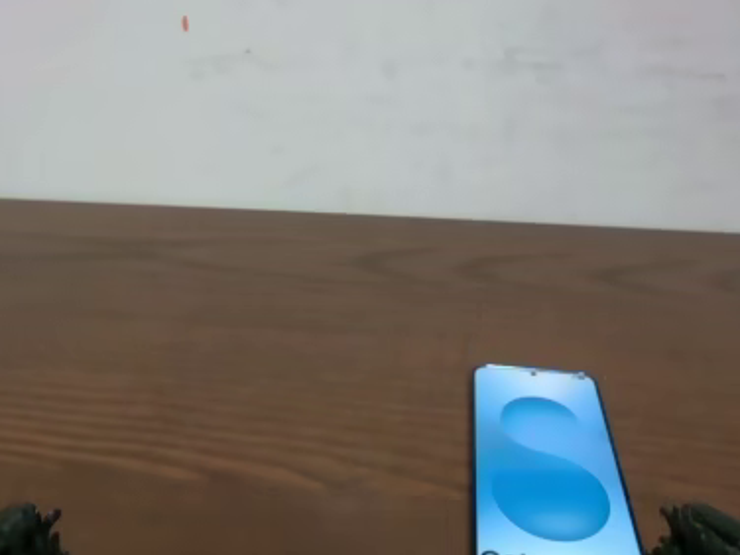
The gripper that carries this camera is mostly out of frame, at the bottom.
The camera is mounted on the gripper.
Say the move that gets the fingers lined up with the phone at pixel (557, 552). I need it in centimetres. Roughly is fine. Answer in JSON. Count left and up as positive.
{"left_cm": -9, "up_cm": -14}

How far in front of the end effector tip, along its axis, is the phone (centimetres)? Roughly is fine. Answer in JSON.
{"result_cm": 13}

